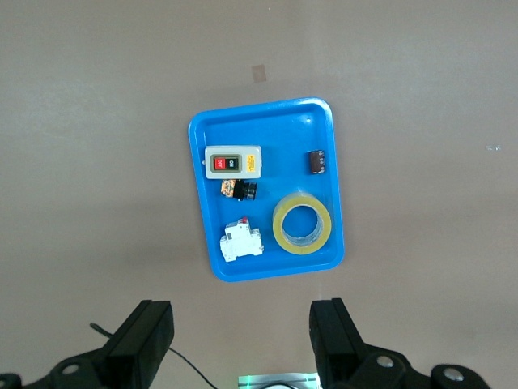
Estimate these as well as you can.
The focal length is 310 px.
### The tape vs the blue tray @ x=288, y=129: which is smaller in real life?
the tape

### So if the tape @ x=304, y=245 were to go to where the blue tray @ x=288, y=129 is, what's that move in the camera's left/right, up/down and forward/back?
left by 1.3 in, up by 8.8 in, back by 0.4 in

